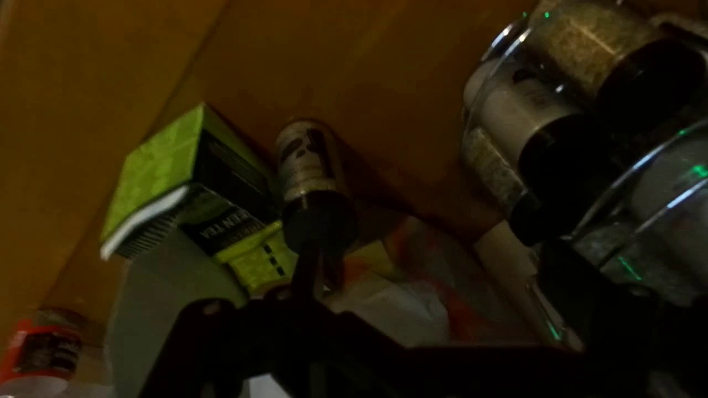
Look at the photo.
Question: How far back from the lens is pixel 359,237? [centimeters] Tell me briefly.
Answer: Estimated at 33.6 centimeters.

Question: How far away from the viewer does the green tea box located at 165,161 sit? [centimeters] Tell me briefly.
Answer: 23.0 centimeters from the camera.

Question: ok so pixel 35,314 and pixel 679,157, which one is further away from the camera in this shot
Tell me briefly.
Answer: Pixel 35,314 sits farther back.

Question: Which one is more in the foreground, pixel 173,245 or pixel 685,154? Tell me briefly.
Answer: Pixel 685,154 sits closer.

Question: Pixel 444,103 is how far from the camera? [centimeters] Tell me briefly.
Answer: Roughly 29.8 centimeters from the viewpoint.

Question: Tell me how far into the scene pixel 251,155 sits, measured from the camera. [centimeters] Tell me briefly.
Answer: That's 27.9 centimeters.

Question: If you stretched a string from pixel 679,157 straight to the green tea box located at 165,161, how long would it be? [centimeters] Tell me briefly.
Answer: Roughly 24.5 centimeters.

